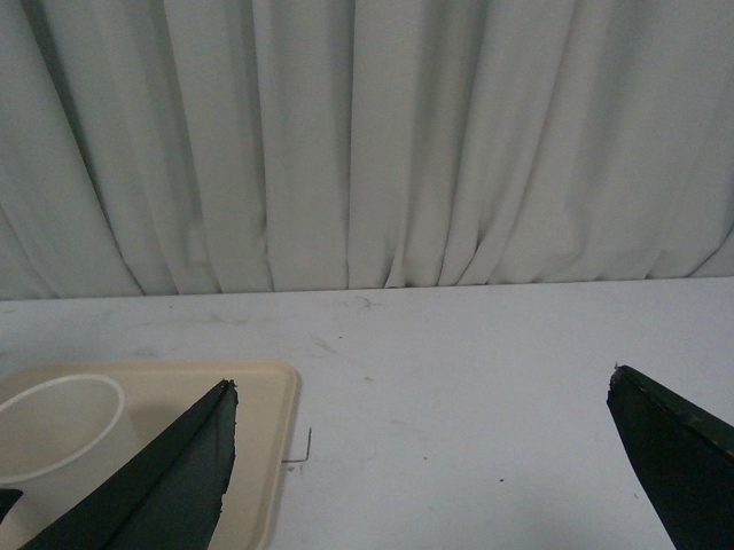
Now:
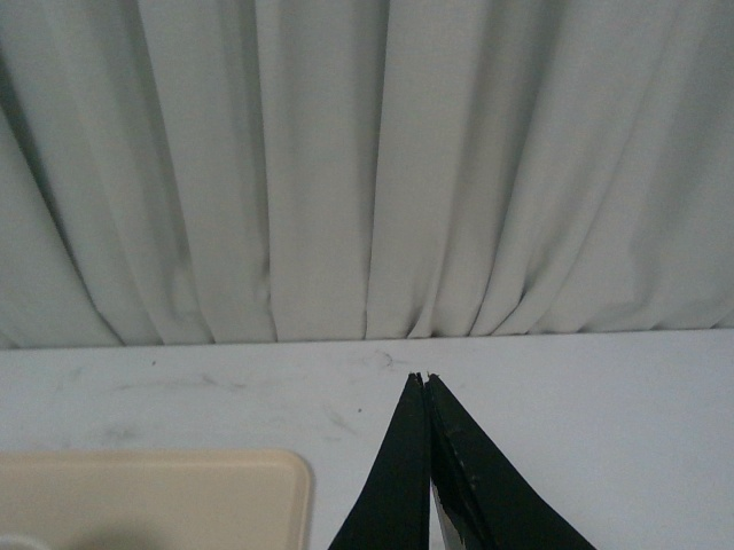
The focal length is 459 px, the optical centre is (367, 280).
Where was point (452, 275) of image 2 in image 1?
[417, 228]
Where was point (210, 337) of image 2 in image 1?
[217, 286]
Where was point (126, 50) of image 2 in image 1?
[154, 44]
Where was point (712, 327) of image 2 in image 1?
[646, 277]
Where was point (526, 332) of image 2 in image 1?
[486, 282]
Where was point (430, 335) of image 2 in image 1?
[404, 285]
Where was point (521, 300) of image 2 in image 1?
[476, 250]
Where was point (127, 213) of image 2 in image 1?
[152, 175]
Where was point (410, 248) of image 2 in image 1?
[379, 203]
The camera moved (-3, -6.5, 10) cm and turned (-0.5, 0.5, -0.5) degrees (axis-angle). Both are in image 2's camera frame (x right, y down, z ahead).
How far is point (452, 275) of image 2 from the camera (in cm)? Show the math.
In image 1: (417, 228)
Lens distortion: small
With the camera's turn undone = (417, 228) rotated by (0.5, -0.5, 0.5) degrees = (413, 224)
Disparity in y = 224 - 275 = -51 px
Pixels from centre = 224 - 280 = -56 px
Depth = (focal length * move down - pixels from centre * move ahead) / disparity = (459 * (-6.5) - (-56) * 10) / (-51) = (-2983.5 - (-560)) / (-51) = -2423.5 / (-51) = 47.5 cm
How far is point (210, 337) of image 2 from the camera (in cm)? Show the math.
In image 1: (217, 286)
Lens distortion: small
With the camera's turn undone = (217, 286) rotated by (0.5, -0.5, 0.5) degrees = (213, 281)
Disparity in y = 281 - 337 = -56 px
Pixels from centre = 281 - 280 = 1 px
Depth = (focal length * move down - pixels from centre * move ahead) / disparity = (459 * (-6.5) - 1 * 10) / (-56) = (-2983.5 - 10) / (-56) = -2993.5 / (-56) = 53.5 cm
